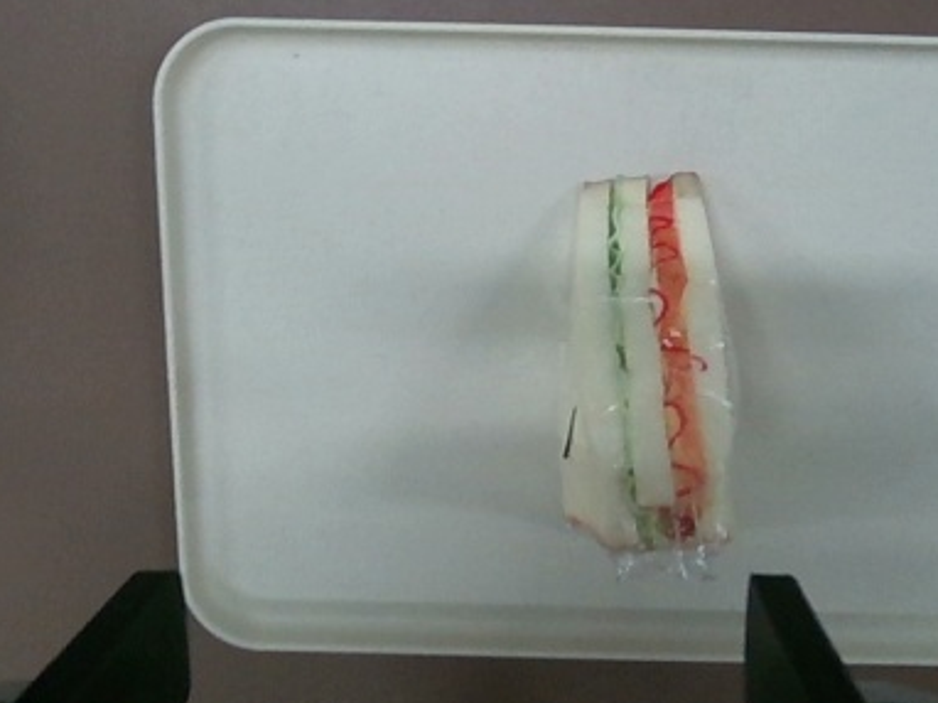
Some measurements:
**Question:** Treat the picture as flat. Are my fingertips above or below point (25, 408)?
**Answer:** Below

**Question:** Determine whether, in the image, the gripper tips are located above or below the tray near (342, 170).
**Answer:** Below

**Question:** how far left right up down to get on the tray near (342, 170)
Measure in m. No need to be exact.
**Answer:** 0.07 left / 0.06 up

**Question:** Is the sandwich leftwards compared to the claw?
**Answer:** No

